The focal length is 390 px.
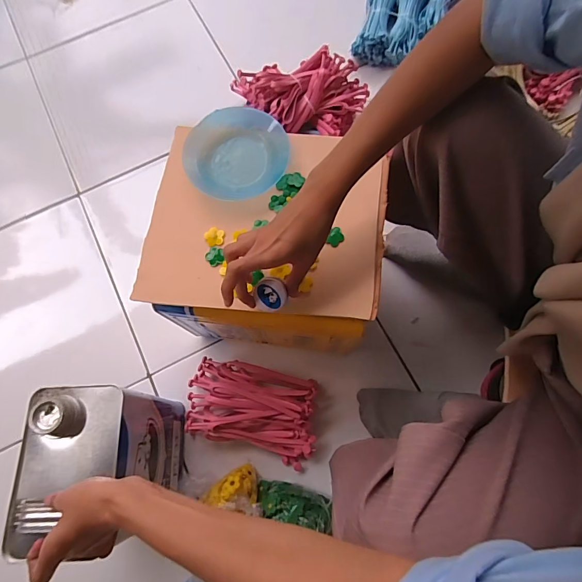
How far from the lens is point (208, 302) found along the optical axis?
444mm

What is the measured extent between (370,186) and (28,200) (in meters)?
1.139

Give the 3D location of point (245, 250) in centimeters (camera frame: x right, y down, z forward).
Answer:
(-4.7, -4.2, 39.8)

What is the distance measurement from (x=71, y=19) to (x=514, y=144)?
3.270 feet

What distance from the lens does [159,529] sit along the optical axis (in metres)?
0.297

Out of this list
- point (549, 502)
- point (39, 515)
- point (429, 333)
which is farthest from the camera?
point (429, 333)

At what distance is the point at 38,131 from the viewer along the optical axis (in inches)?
41.50

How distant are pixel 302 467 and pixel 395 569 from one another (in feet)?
1.238

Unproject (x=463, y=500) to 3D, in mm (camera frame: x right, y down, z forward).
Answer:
(135, 165, 303)

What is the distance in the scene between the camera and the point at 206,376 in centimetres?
63.2

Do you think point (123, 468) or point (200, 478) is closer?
point (123, 468)

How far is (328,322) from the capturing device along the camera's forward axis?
450mm

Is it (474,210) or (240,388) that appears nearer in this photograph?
(474,210)

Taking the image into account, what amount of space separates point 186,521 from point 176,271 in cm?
26.3

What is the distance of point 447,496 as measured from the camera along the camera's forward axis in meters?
0.306

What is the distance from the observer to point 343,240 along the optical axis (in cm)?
45.5

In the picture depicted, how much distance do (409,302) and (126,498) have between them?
518 millimetres

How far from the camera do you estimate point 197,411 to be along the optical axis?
0.633 metres

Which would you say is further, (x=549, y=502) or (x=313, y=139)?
(x=313, y=139)

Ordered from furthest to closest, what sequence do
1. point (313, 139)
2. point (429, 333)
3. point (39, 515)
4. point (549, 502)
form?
point (429, 333), point (313, 139), point (39, 515), point (549, 502)

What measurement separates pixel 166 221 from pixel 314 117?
40.6 cm

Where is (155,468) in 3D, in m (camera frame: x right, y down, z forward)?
(-0.191, 0.250, 0.543)

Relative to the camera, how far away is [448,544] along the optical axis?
0.896 feet
